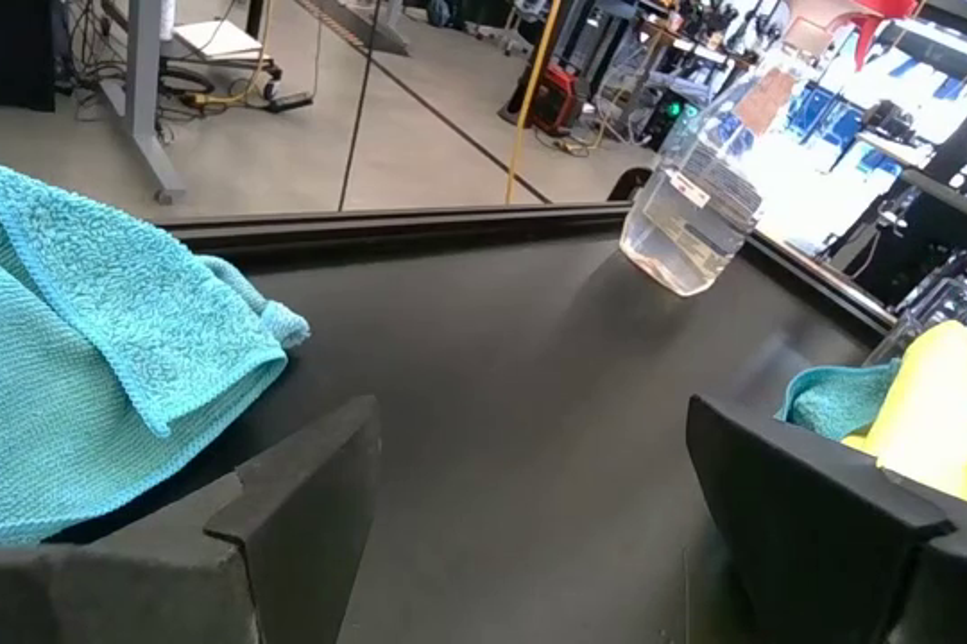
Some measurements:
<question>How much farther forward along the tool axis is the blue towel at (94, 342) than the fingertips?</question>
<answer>Approximately 89 millimetres</answer>
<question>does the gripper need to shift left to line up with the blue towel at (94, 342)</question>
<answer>Yes</answer>
